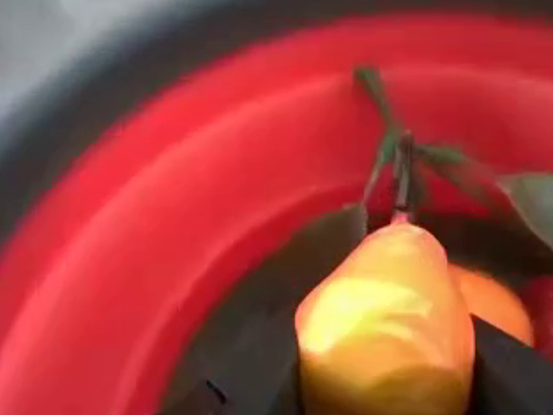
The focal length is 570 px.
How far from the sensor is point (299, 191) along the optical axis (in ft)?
0.504

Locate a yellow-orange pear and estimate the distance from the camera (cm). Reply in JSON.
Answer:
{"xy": [384, 334], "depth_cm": 8.2}

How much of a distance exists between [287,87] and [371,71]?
0.070 feet

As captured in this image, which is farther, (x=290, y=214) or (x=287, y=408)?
(x=290, y=214)

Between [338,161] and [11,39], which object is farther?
[11,39]

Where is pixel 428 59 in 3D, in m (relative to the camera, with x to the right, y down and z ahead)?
(0.037, -0.036, 0.138)

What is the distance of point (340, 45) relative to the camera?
0.460ft

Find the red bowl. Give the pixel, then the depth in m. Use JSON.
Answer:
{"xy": [108, 246], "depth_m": 0.138}

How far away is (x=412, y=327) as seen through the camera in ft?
0.270

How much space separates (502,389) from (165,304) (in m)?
0.097

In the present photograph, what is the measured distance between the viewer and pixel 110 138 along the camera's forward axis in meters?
0.133

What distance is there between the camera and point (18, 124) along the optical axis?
12.8cm

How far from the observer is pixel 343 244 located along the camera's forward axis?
15.2 cm

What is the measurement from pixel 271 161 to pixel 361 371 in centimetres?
8.0

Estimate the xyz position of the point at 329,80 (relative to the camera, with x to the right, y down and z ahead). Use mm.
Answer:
(14, -32, 144)

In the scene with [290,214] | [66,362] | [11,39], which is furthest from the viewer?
[11,39]

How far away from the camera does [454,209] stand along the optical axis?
0.148m

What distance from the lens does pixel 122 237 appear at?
140 millimetres

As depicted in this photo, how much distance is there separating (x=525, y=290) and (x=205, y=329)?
84 mm
